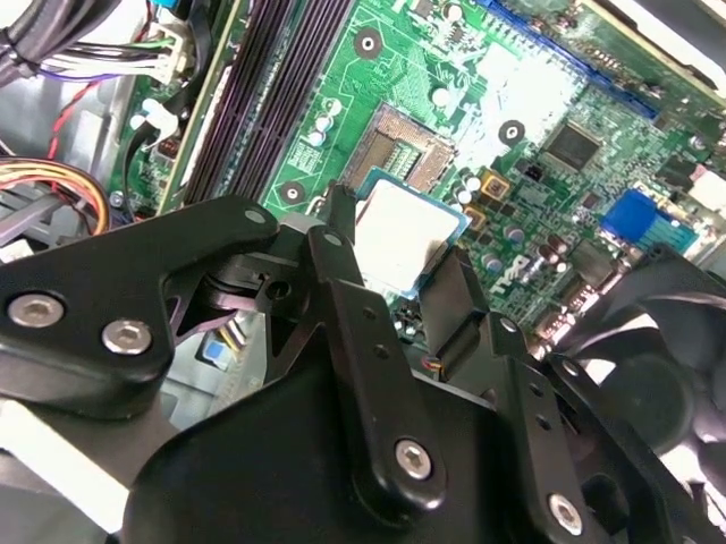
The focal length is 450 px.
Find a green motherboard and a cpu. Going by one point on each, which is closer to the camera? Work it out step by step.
Green motherboard: pixel (545, 68), depth ≈ 18.9 cm
Cpu: pixel (403, 232), depth ≈ 14.9 cm
Comparison: 14.9 < 18.9
Answer: cpu
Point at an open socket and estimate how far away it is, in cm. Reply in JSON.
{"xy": [403, 149], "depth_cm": 20.5}
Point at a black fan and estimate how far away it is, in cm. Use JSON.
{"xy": [669, 341], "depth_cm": 16.0}
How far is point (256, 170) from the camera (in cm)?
21.0
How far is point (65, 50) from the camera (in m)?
0.142
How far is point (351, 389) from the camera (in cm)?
7.1
